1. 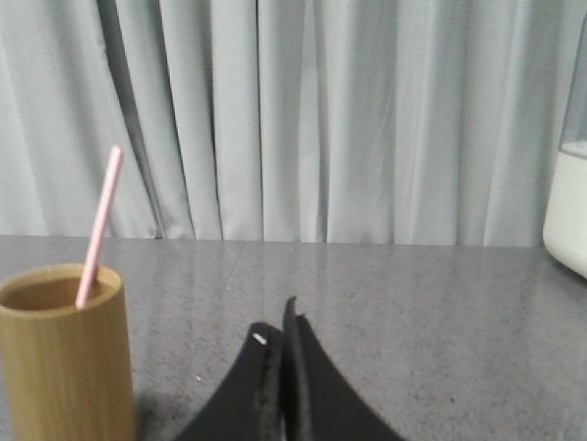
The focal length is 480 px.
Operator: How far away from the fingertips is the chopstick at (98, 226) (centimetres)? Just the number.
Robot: 27.4
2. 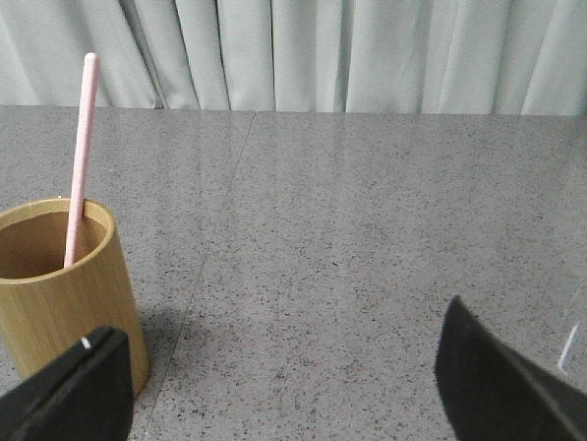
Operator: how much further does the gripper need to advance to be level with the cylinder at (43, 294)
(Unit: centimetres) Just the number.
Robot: 12.8
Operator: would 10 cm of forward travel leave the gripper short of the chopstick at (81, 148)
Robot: yep
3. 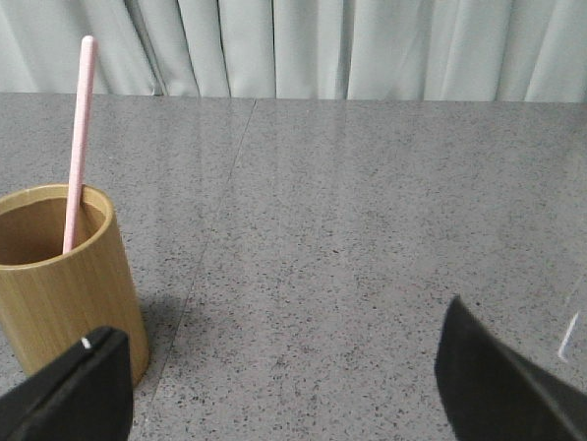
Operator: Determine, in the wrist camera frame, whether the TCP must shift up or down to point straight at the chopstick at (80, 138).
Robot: up
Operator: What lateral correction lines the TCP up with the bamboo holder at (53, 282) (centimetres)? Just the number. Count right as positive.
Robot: -11.9
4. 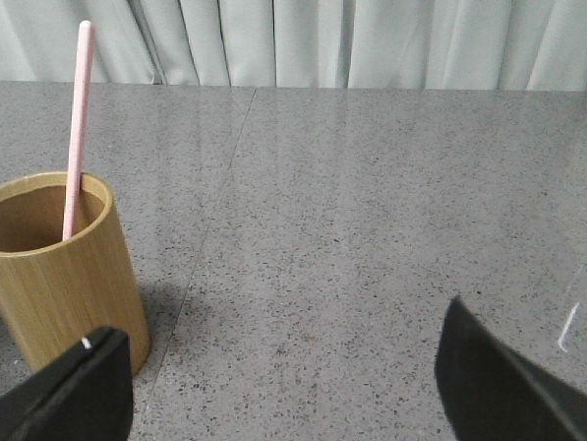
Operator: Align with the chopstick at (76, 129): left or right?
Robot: left
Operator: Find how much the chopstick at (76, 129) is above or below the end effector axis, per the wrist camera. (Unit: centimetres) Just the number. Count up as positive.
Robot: +2.2
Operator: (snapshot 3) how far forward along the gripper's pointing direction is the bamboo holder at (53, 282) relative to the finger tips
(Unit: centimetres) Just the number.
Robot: 13.1
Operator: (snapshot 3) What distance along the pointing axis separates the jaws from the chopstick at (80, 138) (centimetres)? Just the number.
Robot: 19.3
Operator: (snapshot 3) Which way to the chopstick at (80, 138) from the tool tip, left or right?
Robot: left
